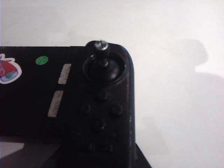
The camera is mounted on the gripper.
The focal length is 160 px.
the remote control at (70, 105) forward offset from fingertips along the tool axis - 0.012 m
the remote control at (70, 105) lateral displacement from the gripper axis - Left by 0.018 m
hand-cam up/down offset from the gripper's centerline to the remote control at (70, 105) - Up by 0.021 m
